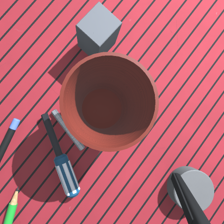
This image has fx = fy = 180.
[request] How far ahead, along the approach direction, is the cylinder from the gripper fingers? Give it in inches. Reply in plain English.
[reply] The cylinder lies ahead of the gripper tips, along the gripper axis, by 3.3 inches.
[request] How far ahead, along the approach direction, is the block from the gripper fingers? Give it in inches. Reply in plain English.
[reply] The block lies ahead of the gripper tips, along the gripper axis, by 5.5 inches.
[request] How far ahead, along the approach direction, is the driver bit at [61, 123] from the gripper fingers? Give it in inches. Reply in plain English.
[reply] The driver bit at [61, 123] lies ahead of the gripper tips, along the gripper axis, by 4.9 inches.
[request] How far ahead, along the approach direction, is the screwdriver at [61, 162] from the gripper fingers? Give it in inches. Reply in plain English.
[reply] The screwdriver at [61, 162] lies ahead of the gripper tips, along the gripper axis, by 3.6 inches.
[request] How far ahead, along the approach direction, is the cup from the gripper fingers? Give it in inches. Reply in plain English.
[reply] The cup lies ahead of the gripper tips, along the gripper axis, by 5.7 inches.
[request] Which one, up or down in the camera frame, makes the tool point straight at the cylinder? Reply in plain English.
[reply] In the camera picture, the vertical way to aim at the cylinder is down.
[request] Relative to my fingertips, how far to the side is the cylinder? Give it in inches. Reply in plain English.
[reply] For the fingers to line up with the cylinder, the hand should shift 4.8 inches to the right.
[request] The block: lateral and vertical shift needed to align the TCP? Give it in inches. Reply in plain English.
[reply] Depth aside, aligning with the block needs a move of 0.2 inches to the right and 2.1 inches up.
